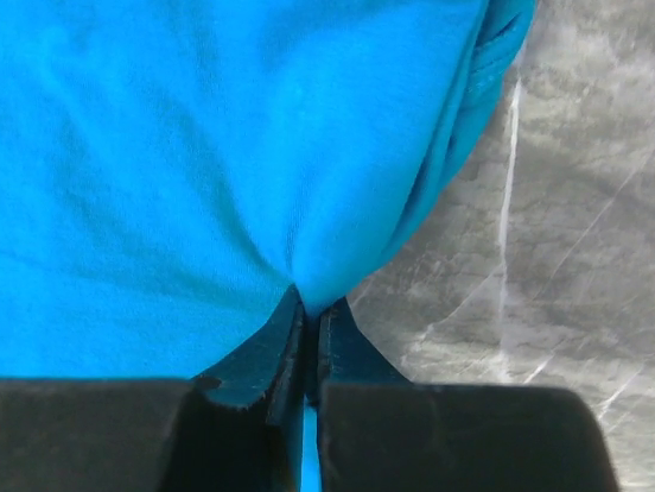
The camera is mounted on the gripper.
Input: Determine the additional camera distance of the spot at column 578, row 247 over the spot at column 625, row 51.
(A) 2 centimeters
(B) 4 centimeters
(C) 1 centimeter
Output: A
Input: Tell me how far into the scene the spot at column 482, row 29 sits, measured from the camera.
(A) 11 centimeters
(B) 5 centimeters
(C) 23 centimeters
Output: A
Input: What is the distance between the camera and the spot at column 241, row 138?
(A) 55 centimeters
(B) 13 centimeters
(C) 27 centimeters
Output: B
